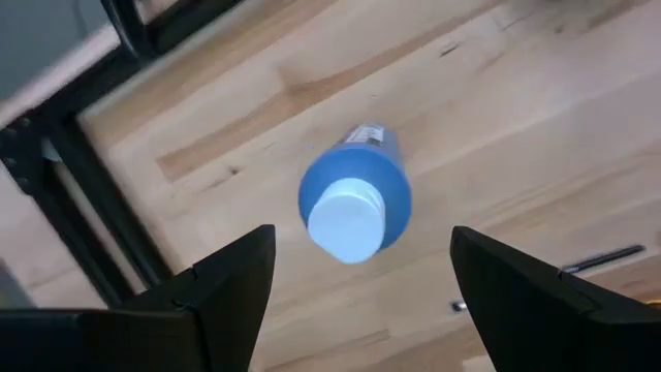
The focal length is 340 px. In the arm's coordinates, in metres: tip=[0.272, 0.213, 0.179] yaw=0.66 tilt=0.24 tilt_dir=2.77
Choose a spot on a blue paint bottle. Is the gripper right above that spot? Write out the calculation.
Blue paint bottle: at (354, 192)
Where the gripper would land: (364, 240)
Error right in the picture: about -0.004 m
Error up in the picture: about 0.017 m
Picture right, in the arm's axes = (cos(yaw), sin(yaw)) = (cos(0.66), sin(0.66)) = (0.790, 0.613)
Picture up, in the arm's axes = (-sin(yaw), cos(yaw)) = (-0.613, 0.790)
Move = error right * picture right + error up * picture up = -0.004 * (0.790, 0.613) + 0.017 * (-0.613, 0.790) = (-0.014, 0.011) m
Target = tip + move = (0.272, 0.213) + (-0.014, 0.011) = (0.258, 0.224) m
Distance to move = sqrt((-0.014)^2 + 0.011^2) = 0.018 m
Lined up (within 0.02 m)? 0.018 < 0.02, so yes
